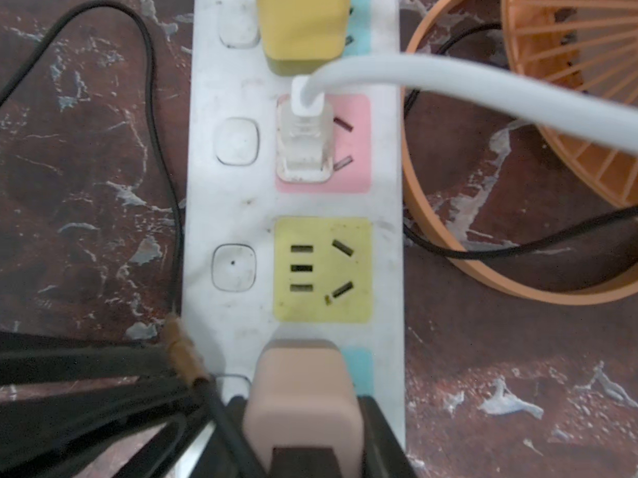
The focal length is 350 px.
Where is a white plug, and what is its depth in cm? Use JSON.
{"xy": [317, 153], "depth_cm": 11.5}
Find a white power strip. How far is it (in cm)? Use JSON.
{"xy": [241, 293], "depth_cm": 12.2}
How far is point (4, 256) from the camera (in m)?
0.15
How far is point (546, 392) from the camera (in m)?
0.15
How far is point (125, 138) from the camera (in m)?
0.16
